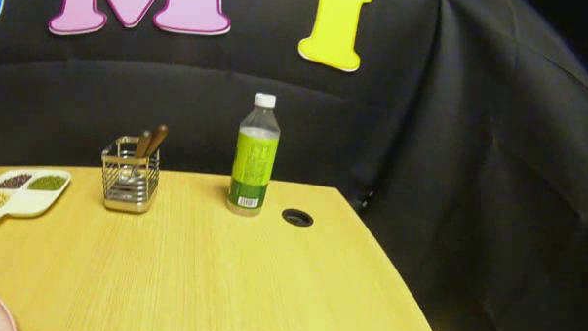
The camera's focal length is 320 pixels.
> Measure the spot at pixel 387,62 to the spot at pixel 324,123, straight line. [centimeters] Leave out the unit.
27.3
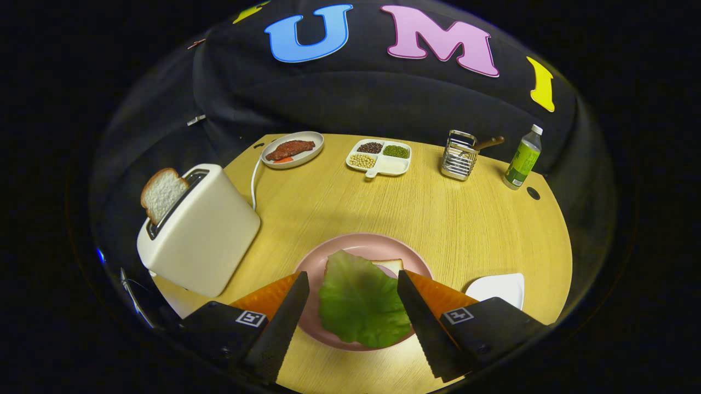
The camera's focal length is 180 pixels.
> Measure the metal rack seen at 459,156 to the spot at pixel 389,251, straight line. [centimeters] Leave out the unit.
29.9
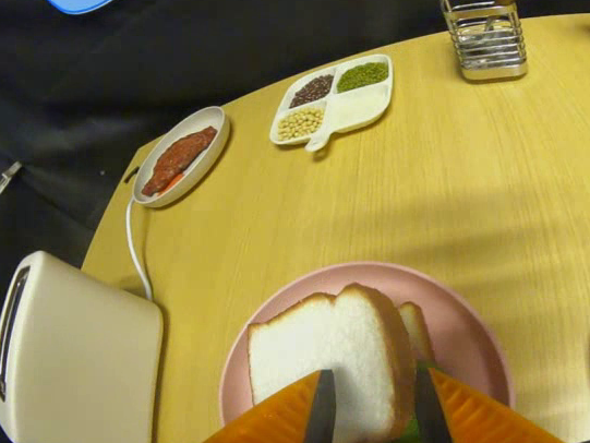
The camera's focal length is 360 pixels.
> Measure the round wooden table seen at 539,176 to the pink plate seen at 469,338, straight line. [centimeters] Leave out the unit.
16.2
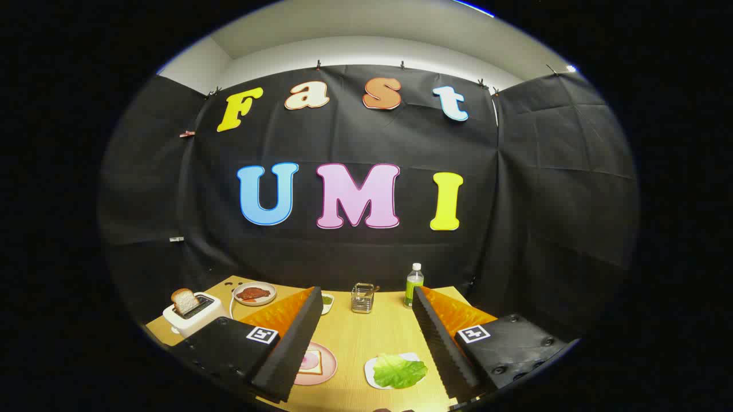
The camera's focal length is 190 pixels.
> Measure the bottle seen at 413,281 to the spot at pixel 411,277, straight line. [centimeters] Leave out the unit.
1.8
